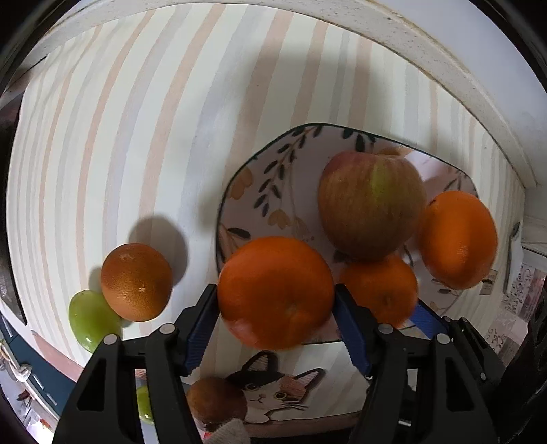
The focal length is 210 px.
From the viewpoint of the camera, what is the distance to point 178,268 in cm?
15.1

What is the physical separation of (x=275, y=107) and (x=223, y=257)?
4.45 inches

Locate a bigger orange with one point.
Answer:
(458,239)

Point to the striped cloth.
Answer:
(137, 137)

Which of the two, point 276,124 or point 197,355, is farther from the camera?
point 276,124

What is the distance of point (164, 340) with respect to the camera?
0.064m

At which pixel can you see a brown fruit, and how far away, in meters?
[217,400], 0.143 meters

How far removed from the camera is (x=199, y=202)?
144 millimetres

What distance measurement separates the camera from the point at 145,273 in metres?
0.109

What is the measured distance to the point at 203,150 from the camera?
136 millimetres

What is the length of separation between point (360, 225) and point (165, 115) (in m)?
0.155

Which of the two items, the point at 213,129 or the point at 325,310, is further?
the point at 213,129

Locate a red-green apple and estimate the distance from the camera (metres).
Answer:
(371, 205), 0.092 metres

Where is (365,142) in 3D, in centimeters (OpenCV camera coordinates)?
(6.1, -6.0, 12.2)

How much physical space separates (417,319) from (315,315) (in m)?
0.110

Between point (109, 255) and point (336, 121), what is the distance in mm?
191

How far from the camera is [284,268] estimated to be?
91 mm

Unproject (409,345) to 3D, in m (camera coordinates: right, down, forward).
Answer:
(0.052, 0.044, 0.060)

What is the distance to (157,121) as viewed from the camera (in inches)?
4.97

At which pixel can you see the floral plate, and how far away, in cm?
(260, 171), 12.2 cm

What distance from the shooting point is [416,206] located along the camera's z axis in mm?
91

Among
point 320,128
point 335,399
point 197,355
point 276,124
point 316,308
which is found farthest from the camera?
point 335,399

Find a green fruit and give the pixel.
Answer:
[91, 319]
